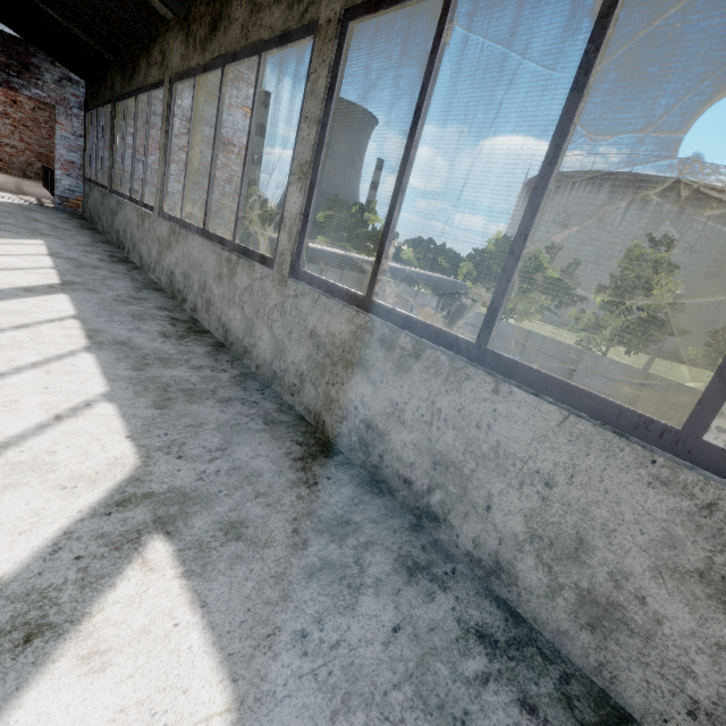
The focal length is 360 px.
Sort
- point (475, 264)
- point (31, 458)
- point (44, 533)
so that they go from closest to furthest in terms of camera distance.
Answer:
1. point (44, 533)
2. point (31, 458)
3. point (475, 264)

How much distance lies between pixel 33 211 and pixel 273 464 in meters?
9.30

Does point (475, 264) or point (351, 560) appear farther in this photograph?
point (475, 264)

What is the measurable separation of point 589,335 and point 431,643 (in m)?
26.3

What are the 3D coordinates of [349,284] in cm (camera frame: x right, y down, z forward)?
(-114, -689, 3170)

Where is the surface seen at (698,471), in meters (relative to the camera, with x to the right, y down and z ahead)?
(0.97, 0.31, 1.05)

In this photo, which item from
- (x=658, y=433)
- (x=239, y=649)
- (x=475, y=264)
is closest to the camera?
(x=239, y=649)

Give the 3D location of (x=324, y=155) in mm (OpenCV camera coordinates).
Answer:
(-236, -1283, 2250)

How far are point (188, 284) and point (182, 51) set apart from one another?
8.00 ft

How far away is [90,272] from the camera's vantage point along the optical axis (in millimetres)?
4312

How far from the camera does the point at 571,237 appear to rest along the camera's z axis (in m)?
75.1

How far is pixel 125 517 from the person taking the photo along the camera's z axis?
134 cm

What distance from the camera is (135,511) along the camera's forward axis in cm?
138

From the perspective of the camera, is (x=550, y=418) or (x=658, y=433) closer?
(x=658, y=433)

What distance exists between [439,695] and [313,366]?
5.45ft

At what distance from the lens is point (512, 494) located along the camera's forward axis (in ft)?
4.63

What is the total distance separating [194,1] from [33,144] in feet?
57.8

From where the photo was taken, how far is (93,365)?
7.57ft

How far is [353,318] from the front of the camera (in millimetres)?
2033

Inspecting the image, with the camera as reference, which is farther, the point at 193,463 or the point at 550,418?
the point at 193,463

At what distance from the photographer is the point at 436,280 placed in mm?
16047

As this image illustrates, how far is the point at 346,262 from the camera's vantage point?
12.4m

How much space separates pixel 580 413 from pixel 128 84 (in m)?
7.39
